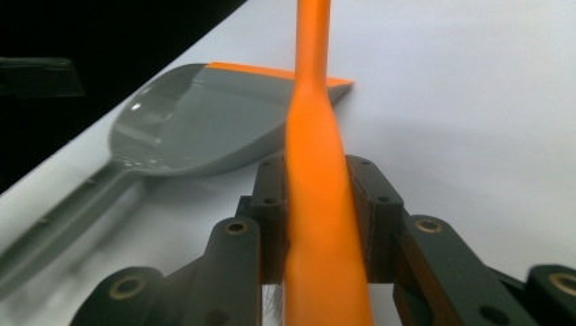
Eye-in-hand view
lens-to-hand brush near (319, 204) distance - 8.3 centimeters.
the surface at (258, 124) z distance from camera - 22.7 centimeters.
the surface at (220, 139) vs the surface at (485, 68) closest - The surface at (485, 68).
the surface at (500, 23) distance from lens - 21.1 centimeters.
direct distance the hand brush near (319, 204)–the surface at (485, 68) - 17.5 centimeters.
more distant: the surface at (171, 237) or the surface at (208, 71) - The surface at (208, 71).
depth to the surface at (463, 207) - 13.7 centimeters.
